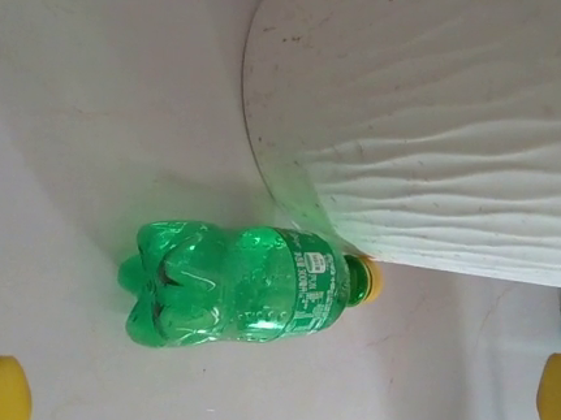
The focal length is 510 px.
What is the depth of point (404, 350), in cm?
40.9
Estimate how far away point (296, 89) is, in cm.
27.1
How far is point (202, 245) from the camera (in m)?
0.234
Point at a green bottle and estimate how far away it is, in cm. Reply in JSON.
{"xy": [208, 282], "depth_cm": 22.3}
